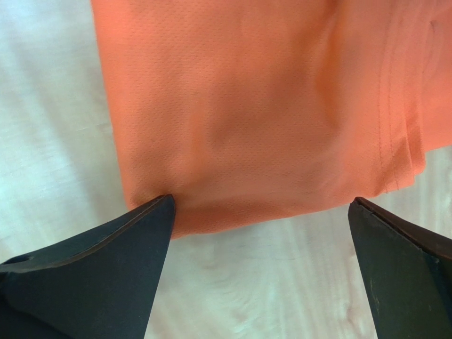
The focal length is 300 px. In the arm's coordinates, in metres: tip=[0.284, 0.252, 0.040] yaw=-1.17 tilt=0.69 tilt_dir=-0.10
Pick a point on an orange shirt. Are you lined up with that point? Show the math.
Orange shirt: pixel (247, 106)
Spot straight below the gripper: (248, 191)
Gap right in the image ≈ 0.000 m
Gap up in the image ≈ 0.046 m
Image right, in the arm's axes = (cos(yaw), sin(yaw)) = (cos(-1.17), sin(-1.17)) = (0.390, -0.921)
Image up, in the arm's axes = (-sin(yaw), cos(yaw)) = (0.921, 0.390)
Move = gap right * image right + gap up * image up = 0.000 * (0.390, -0.921) + 0.046 * (0.921, 0.390) = (0.042, 0.018) m
Target = tip + move = (0.284, 0.252) + (0.042, 0.018) = (0.326, 0.270) m
Distance to move = sqrt(0.042^2 + 0.018^2) = 0.046 m
Lined up (within 0.02 m)? 0.046 >= 0.02, so no
